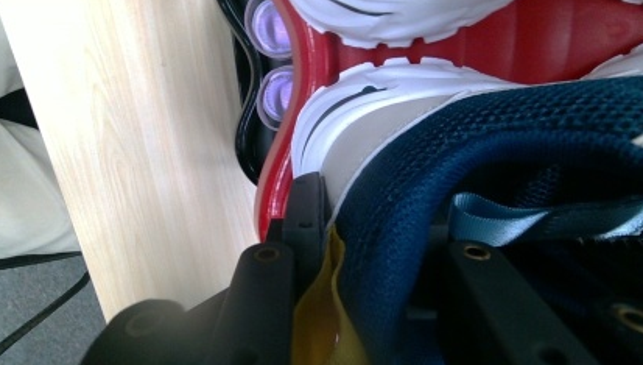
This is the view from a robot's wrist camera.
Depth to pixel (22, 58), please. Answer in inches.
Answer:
About 14.6 inches from the camera.
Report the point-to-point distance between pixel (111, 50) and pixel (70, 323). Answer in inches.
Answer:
Roughly 43.3 inches in a straight line.
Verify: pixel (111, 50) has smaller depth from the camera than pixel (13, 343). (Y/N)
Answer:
Y.
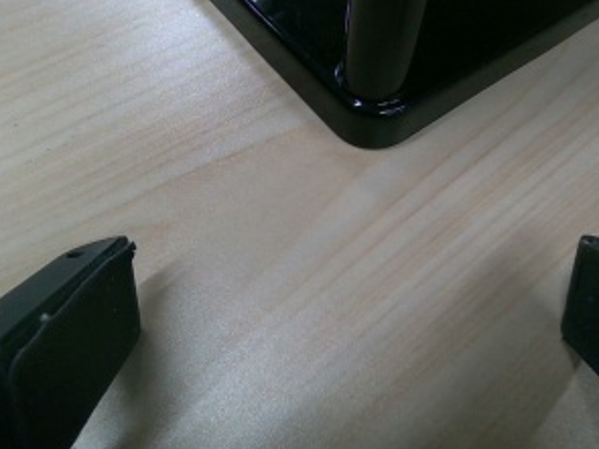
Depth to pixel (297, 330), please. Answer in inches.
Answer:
About 3.8 inches from the camera.
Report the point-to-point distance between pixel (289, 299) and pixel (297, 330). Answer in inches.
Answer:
Roughly 0.3 inches in a straight line.
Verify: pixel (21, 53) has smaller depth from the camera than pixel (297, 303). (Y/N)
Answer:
N.
